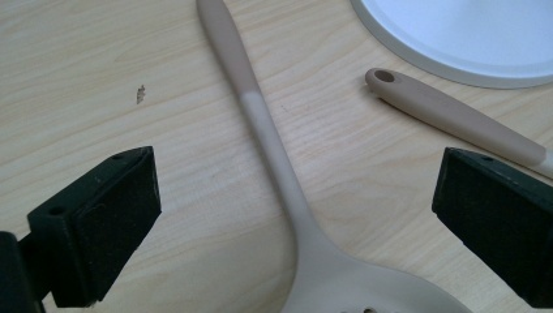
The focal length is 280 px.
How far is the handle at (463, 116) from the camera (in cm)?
17.8
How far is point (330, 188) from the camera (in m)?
0.177
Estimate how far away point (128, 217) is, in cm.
7.5
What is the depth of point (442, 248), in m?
0.163
